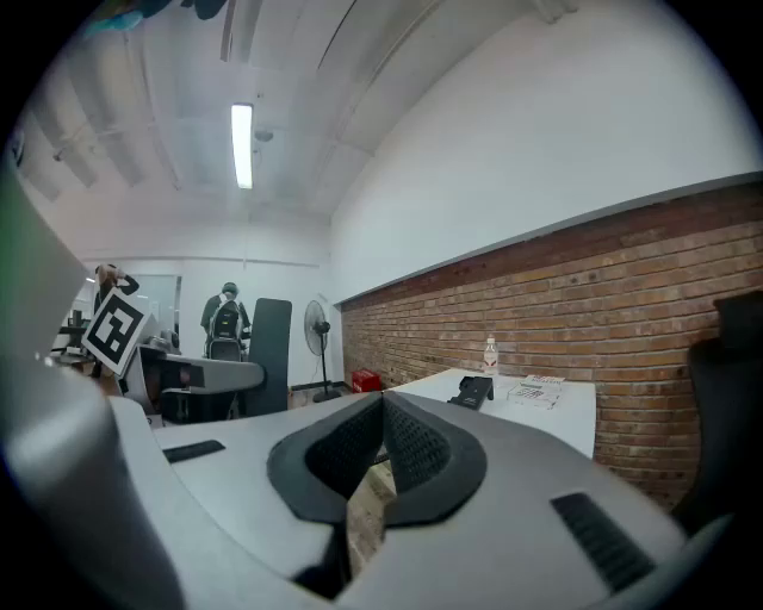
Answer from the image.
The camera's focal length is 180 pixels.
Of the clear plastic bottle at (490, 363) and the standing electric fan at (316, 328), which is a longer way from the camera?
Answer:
the standing electric fan
